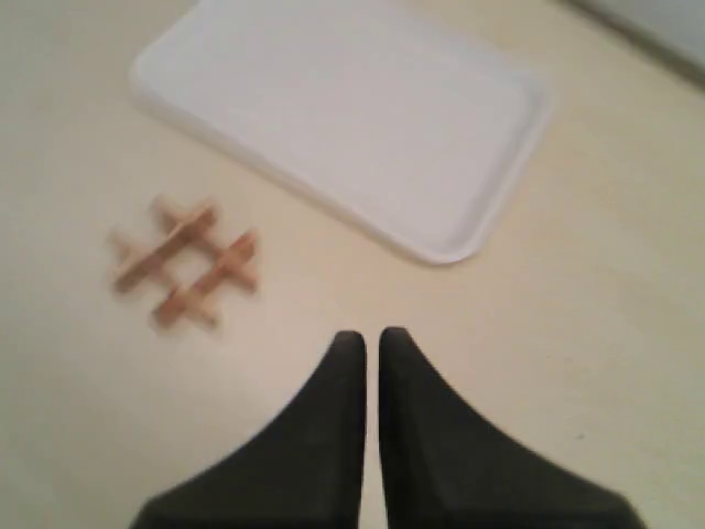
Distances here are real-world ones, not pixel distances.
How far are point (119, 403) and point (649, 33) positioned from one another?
47.9 centimetres

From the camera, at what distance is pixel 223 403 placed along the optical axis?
0.298 meters

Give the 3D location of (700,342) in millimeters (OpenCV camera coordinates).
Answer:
(226, 64, 355)

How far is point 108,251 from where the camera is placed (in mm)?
329

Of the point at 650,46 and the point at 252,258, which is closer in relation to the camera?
the point at 252,258

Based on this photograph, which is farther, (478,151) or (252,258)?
(478,151)

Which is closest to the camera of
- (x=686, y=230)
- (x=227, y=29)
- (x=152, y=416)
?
(x=152, y=416)

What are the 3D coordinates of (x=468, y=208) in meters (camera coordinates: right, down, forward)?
(0.081, -0.023, 0.376)

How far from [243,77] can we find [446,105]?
15.6cm

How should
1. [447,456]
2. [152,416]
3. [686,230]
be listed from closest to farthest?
[447,456], [152,416], [686,230]

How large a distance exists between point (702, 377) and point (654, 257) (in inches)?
3.26

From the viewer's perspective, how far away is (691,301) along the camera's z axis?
36.7 centimetres

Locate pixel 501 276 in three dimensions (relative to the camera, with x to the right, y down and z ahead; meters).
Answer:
(0.099, 0.022, 0.357)

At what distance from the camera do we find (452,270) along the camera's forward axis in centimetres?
35.4

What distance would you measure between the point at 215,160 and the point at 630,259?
29.2 centimetres

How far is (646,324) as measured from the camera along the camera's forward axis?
0.355 meters

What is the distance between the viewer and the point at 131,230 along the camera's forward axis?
338 mm

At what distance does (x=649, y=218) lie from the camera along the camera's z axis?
393mm

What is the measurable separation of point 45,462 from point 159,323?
86 mm

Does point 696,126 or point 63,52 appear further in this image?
point 696,126

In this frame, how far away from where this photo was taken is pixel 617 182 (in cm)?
40.6

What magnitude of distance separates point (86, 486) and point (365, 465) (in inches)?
5.54

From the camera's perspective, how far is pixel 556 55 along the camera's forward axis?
18.34 inches
